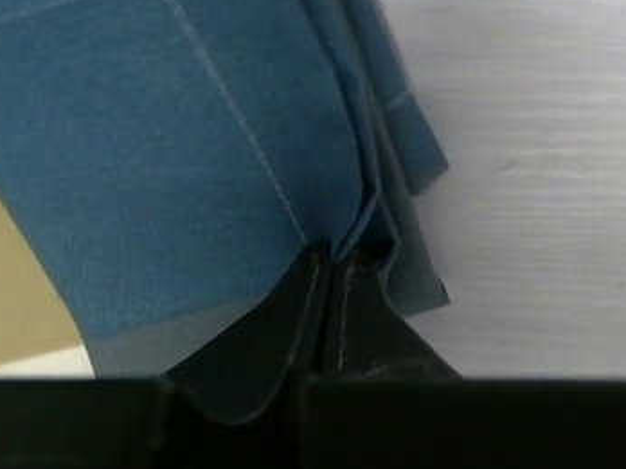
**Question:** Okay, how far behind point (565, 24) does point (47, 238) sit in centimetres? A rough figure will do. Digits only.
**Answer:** 3

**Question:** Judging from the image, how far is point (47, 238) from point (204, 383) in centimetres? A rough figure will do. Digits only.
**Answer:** 10

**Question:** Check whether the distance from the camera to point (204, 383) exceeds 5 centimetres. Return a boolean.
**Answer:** true

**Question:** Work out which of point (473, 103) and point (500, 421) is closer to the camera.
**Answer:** point (500, 421)

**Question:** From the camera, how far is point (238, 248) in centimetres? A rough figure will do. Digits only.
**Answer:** 16

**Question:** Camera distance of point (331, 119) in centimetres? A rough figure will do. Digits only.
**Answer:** 15

